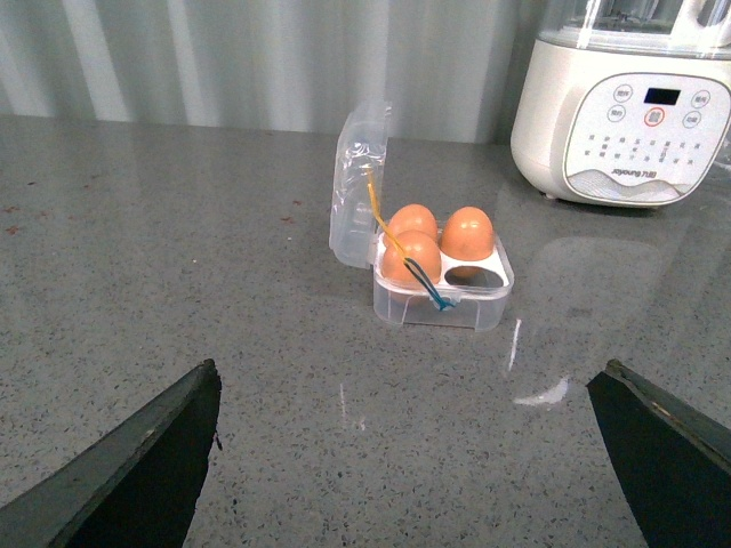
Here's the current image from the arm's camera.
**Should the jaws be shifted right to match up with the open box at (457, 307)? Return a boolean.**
true

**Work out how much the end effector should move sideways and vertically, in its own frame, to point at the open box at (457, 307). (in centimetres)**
right by 5.6, down by 10.5

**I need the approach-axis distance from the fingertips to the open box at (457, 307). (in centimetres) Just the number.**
18.8

